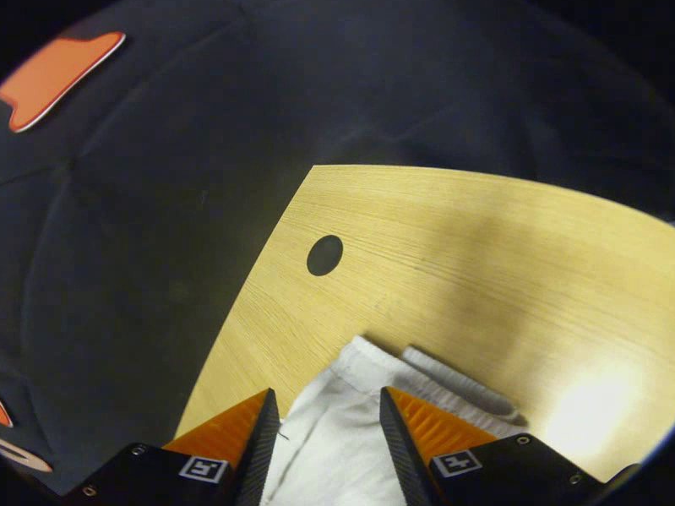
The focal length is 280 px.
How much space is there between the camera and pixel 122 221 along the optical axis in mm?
223

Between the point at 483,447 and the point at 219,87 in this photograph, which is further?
the point at 219,87

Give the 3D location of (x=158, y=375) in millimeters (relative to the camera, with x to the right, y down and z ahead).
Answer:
(-270, 204, 302)

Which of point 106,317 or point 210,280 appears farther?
point 210,280

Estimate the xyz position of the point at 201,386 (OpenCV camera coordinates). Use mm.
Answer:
(-225, 248, 355)

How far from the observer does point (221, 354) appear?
0.360 m

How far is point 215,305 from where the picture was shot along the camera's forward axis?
369 millimetres

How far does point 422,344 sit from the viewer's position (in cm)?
20.1

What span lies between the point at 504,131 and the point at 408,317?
517mm

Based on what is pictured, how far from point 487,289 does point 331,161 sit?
378 millimetres

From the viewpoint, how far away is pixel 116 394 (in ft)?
0.794

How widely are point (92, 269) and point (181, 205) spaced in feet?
0.446

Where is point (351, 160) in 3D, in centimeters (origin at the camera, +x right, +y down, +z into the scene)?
(2.7, -19.5, 47.8)

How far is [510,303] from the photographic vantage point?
0.569 feet

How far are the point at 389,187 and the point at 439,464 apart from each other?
0.316m

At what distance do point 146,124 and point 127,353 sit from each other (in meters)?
0.325

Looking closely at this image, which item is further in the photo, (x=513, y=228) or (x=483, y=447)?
(x=513, y=228)

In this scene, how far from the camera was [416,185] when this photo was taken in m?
0.298

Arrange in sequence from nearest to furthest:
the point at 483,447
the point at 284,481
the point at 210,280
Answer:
the point at 483,447 < the point at 284,481 < the point at 210,280

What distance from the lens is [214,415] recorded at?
302mm

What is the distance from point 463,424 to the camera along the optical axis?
0.086m

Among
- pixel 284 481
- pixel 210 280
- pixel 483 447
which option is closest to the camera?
pixel 483 447

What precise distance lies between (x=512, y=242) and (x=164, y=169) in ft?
1.160
